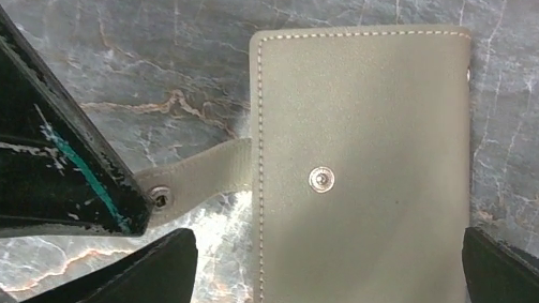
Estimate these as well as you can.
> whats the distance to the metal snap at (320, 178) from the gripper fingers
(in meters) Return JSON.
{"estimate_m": 0.031}
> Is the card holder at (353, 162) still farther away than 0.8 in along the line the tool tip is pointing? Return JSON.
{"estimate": true}
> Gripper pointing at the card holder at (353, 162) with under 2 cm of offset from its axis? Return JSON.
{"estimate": true}
